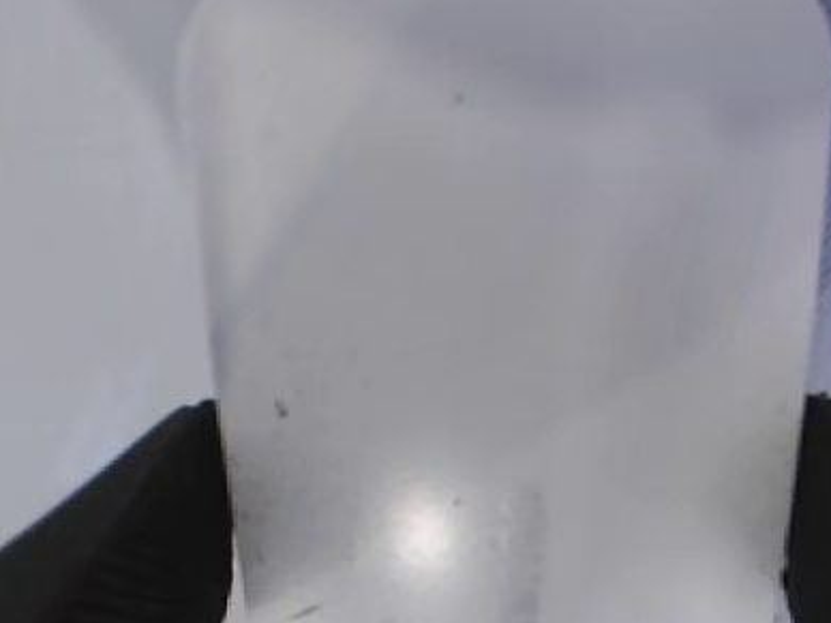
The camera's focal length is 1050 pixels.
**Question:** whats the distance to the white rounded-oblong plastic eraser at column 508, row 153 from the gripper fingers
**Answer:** Approximately 39 mm.

